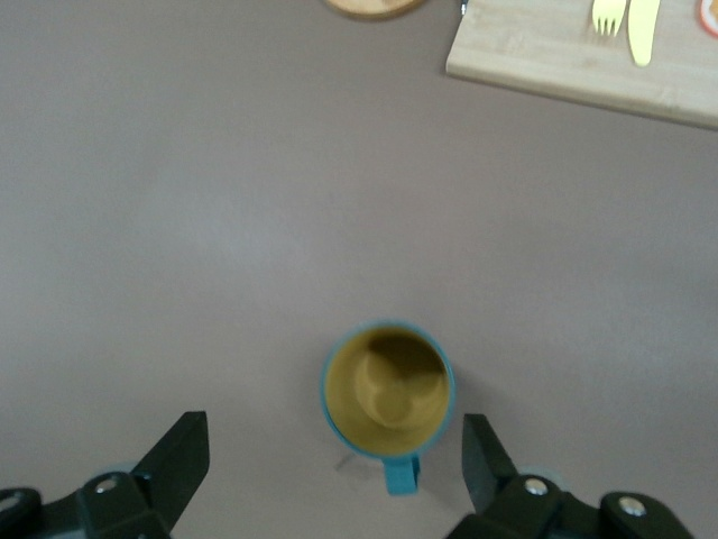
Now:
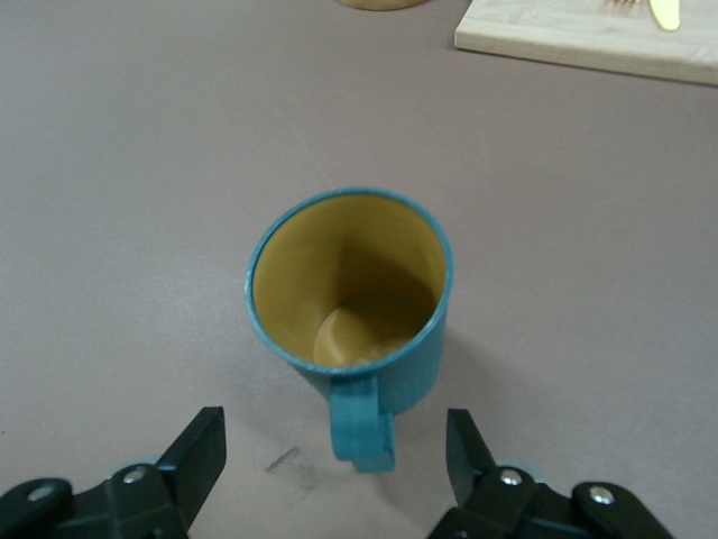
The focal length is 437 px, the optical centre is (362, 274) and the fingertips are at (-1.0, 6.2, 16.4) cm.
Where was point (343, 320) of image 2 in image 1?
[374, 361]
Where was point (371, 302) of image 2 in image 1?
[393, 346]
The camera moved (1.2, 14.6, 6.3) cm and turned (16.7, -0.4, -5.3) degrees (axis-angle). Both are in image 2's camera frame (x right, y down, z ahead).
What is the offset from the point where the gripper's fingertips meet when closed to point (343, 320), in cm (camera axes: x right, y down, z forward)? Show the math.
Match in image 1: (374, 361)
Lens distortion: small
Corrected for the turn = (374, 361) rotated by (-16.7, 0.4, 5.3) degrees = (363, 507)
Parallax in y = 507 - 320 = 187 px
Pixels from centre = 507 - 274 = 233 px
Depth = (focal length * move down - pixels from centre * move ahead) / parallax = (437 * 14.6 - 233 * 6.3) / 187 = (6380.2 - 1467.9) / 187 = 4912.3 / 187 = 26.3 cm
Right of the camera = (x - centre x) * depth / focal length = (343 - 362) * 26.3 / 437 = -1.1 cm
Down from the camera = (y - centre y) * depth / focal length = (320 - 274) * 26.3 / 437 = 2.8 cm
From the fingertips = (right, down, depth) - fingertips = (-1.1, 2.8, 26.3) - (-1.0, 6.2, 16.4) = (-0.1, -3.4, 9.9) cm
Between the fingers? no
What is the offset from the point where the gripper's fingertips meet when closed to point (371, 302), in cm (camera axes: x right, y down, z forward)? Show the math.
Match in image 1: (393, 346)
Lens distortion: small
Corrected for the turn = (393, 346) rotated by (-16.7, 0.4, 5.3) degrees = (386, 491)
Parallax in y = 491 - 302 = 189 px
Pixels from centre = 491 - 274 = 217 px
Depth = (focal length * move down - pixels from centre * move ahead) / parallax = (437 * 14.6 - 217 * 6.3) / 189 = (6380.2 - 1367.1) / 189 = 5013.1 / 189 = 26.5 cm
Right of the camera = (x - centre x) * depth / focal length = (371 - 362) * 26.5 / 437 = 0.5 cm
Down from the camera = (y - centre y) * depth / focal length = (302 - 274) * 26.5 / 437 = 1.7 cm
From the fingertips = (right, down, depth) - fingertips = (0.5, 1.7, 26.5) - (-1.0, 6.2, 16.4) = (1.5, -4.5, 10.1) cm
Between the fingers? no
